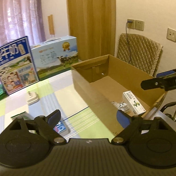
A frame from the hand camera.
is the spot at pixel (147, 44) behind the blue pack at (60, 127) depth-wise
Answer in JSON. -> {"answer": true}
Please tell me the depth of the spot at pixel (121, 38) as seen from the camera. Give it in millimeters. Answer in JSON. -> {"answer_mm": 803}
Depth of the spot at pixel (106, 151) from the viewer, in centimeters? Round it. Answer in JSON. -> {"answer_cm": 5}
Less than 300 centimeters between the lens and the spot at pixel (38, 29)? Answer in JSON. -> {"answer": true}
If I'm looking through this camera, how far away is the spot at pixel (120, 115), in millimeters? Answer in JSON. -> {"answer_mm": 124}
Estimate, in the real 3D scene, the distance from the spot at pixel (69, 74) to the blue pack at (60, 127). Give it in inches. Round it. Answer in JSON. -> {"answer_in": 14}
